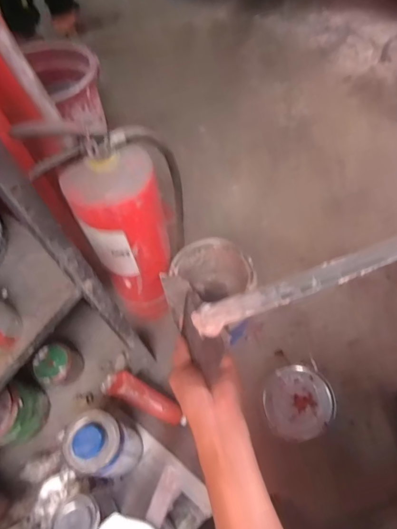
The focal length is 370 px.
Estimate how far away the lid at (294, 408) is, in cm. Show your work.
Edge pixels: (299, 364), (299, 442)
Physical size ≈ 16.1 cm
Size in pixels = 442 - 364 = 78 px
Depth = focal length × physical size / size in pixels = 370 × 16.1 / 78 = 76.4 cm
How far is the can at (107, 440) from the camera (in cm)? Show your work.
Edge pixels: (62, 444), (143, 444)
Physical size ≈ 13.7 cm
Size in pixels = 143 - 62 = 81 px
Depth = focal length × physical size / size in pixels = 370 × 13.7 / 81 = 62.6 cm
